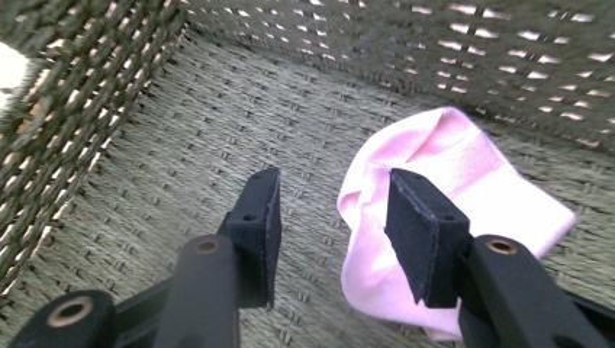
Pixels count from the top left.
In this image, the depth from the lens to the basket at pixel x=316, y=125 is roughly 0.185 m.
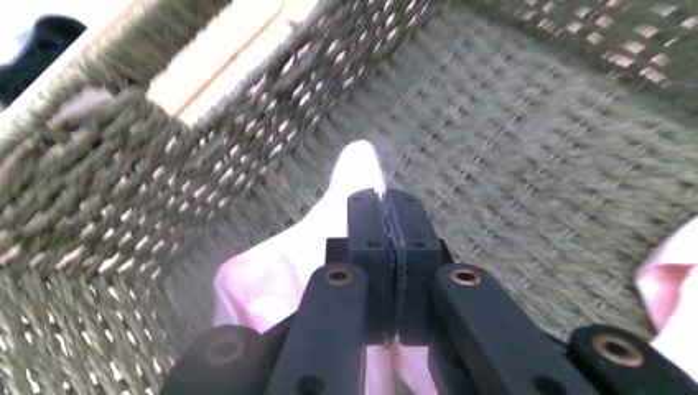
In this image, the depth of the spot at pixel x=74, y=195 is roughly 0.130 m.
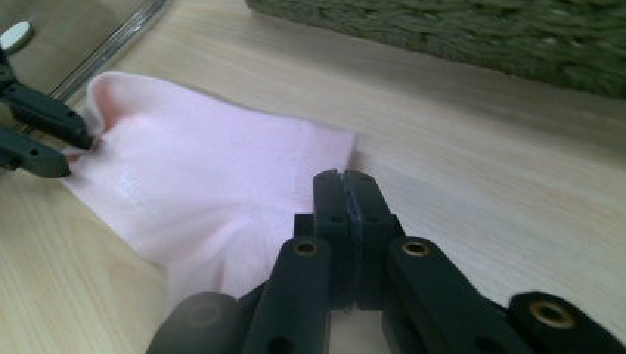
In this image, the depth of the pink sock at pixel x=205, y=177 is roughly 0.142 m.
